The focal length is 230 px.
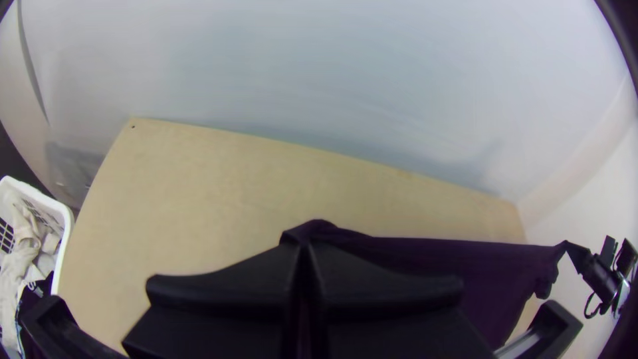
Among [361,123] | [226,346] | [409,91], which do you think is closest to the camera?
[226,346]

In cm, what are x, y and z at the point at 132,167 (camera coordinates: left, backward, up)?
(28.4, -30.6, 2.7)

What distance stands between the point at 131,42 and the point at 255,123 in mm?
277

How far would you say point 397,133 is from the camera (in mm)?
430

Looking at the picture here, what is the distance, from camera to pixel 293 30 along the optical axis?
0.268 m

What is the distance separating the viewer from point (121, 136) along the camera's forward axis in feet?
1.081

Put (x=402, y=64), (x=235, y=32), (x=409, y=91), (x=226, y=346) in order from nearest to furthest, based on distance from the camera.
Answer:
(x=226, y=346)
(x=235, y=32)
(x=402, y=64)
(x=409, y=91)

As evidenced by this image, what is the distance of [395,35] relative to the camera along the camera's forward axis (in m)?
0.266

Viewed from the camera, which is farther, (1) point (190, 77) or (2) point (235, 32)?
(1) point (190, 77)

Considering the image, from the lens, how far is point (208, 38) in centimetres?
26.3

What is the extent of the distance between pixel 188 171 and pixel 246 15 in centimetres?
25.1

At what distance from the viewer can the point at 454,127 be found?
0.406 metres

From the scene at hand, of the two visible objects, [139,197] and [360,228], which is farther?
[360,228]

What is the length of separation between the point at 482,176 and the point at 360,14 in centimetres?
58.9

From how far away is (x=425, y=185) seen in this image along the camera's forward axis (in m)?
0.465

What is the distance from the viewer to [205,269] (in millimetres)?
265

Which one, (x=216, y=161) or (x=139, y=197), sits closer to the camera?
(x=139, y=197)

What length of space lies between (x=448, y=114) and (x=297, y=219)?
0.358m

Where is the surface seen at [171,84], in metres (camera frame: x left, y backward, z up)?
(0.224, -0.320, 0.170)

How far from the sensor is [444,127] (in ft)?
1.338

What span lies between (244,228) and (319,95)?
0.796 feet

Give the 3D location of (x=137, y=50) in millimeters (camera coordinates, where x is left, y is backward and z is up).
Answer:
(265, -250, 214)

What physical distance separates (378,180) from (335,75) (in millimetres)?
216
